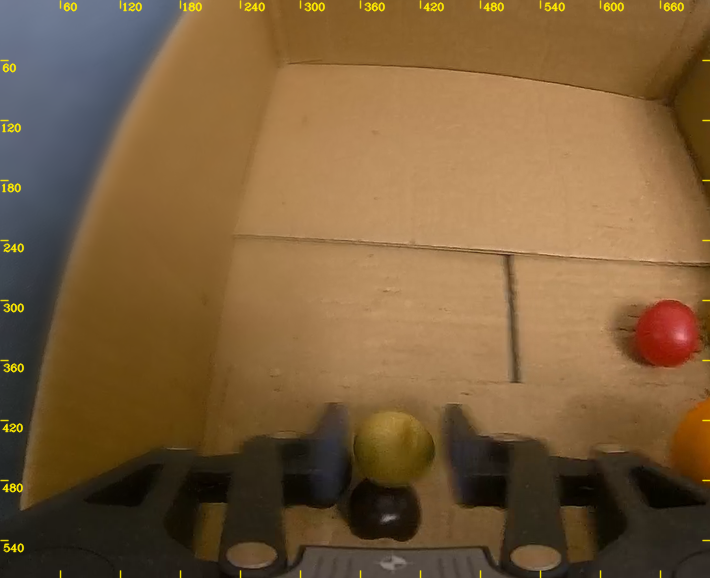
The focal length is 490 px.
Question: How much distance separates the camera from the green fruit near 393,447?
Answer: 14.1 centimeters

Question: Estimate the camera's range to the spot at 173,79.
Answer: 15.6 centimeters

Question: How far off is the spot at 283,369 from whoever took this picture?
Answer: 20.2 centimeters

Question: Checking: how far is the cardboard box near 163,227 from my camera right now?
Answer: 16.0 centimeters

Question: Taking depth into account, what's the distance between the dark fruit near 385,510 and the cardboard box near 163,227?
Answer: 12.4 centimeters

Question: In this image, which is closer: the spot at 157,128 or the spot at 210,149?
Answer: the spot at 157,128

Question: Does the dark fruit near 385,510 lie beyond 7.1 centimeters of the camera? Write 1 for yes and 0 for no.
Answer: 1

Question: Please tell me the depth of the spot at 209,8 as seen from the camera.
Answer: 17.4 centimeters

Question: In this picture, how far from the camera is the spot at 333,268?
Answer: 22.1 centimeters

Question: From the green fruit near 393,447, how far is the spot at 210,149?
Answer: 14.2 centimeters

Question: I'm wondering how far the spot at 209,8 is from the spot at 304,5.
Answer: 8.4 centimeters

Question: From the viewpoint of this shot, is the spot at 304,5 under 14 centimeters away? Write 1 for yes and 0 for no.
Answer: 0

